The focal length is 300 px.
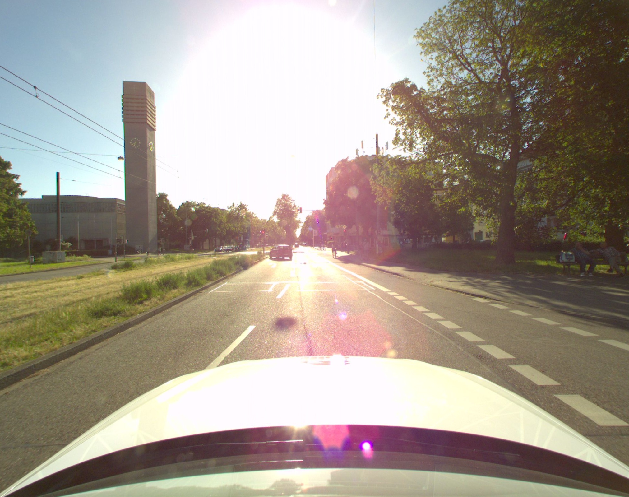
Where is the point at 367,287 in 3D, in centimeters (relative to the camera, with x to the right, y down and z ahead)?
(178, 128, 1001)

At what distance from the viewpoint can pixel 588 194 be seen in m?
18.5

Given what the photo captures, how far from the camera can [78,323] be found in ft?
17.5

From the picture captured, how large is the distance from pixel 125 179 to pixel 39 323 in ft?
255

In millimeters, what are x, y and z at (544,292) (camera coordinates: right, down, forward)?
(6234, 1162, 8064)

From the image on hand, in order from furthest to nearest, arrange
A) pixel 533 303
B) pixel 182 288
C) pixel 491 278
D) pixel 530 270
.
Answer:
pixel 530 270 > pixel 491 278 > pixel 182 288 > pixel 533 303

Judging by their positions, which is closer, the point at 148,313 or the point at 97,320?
the point at 97,320

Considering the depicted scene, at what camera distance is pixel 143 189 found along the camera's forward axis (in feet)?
232

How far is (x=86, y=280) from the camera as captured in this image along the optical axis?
13.3m

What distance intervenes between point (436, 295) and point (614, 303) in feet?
12.4

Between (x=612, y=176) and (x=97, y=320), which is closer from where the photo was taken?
(x=97, y=320)

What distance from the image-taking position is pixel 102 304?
22.3 ft

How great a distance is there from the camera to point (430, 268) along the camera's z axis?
15.0 metres

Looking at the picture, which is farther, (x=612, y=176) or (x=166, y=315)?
(x=612, y=176)

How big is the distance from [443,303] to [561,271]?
727cm

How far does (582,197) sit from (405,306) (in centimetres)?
1966

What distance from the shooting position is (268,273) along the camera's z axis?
51.7 ft

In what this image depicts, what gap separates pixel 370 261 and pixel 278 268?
7984 mm

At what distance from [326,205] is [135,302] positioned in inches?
1390

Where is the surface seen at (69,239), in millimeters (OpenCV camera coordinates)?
(-64468, -2325, 80695)

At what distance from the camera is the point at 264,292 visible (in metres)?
9.32

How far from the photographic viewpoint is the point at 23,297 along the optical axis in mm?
8850

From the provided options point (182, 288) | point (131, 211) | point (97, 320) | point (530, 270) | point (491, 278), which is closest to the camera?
point (97, 320)
